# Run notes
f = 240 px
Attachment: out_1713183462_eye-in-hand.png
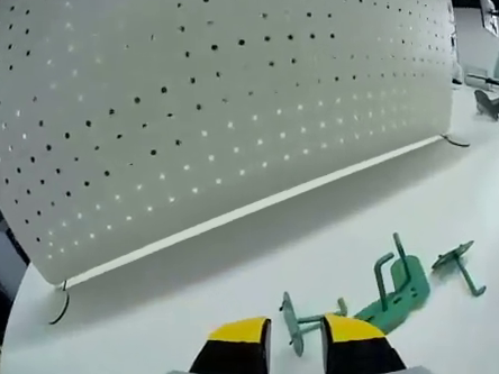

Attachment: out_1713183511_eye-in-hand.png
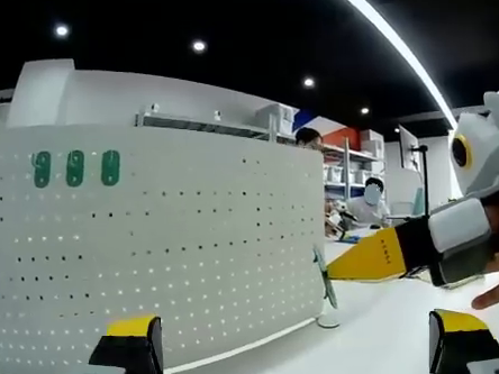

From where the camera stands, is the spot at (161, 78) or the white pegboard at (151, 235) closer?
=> white pegboard at (151, 235)
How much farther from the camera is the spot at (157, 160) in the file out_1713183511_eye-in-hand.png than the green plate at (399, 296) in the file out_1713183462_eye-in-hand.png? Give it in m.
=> 0.185
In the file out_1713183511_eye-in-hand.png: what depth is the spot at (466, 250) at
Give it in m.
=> 0.082
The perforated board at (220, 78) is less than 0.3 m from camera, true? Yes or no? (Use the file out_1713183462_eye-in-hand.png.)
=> Yes.
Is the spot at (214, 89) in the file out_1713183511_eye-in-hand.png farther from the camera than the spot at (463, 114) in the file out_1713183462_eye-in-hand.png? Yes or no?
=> Yes.
